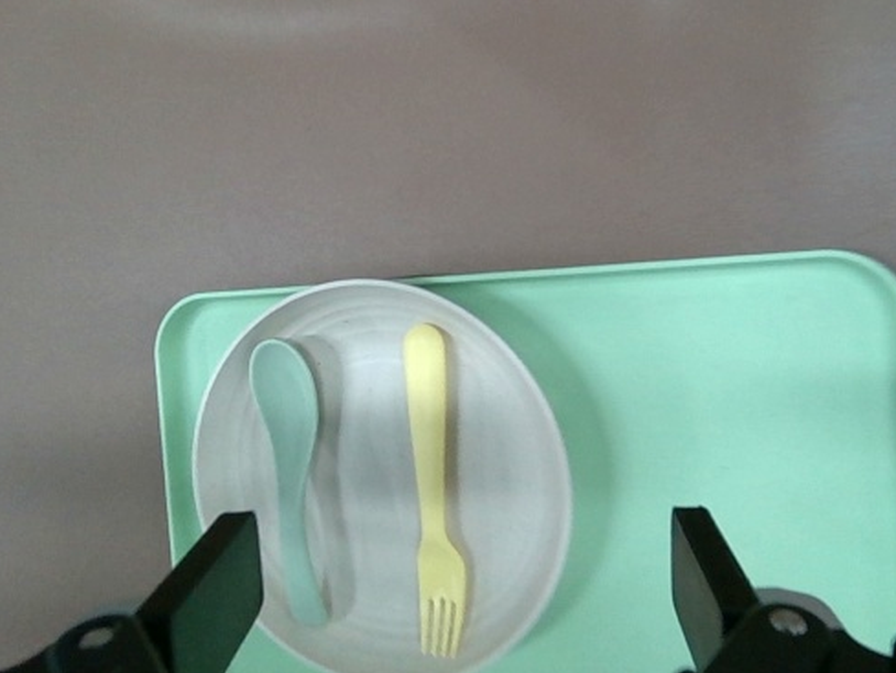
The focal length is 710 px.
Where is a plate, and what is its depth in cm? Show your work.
Position in the image: (510, 464)
Opposite edges: (279, 305), (490, 659)
Apparent span = √((490 − 279)² + (659 − 305)²) = 412 px
Real span ≈ 20.0 cm
Distance = focal length × real span / apparent span = 710 × 20.0 / 412 = 34.5 cm
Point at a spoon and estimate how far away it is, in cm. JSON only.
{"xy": [288, 464], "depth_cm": 36.2}
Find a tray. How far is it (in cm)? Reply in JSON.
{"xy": [748, 373], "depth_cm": 31.8}
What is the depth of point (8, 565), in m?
0.441
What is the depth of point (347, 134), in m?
0.372
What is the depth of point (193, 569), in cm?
12.4
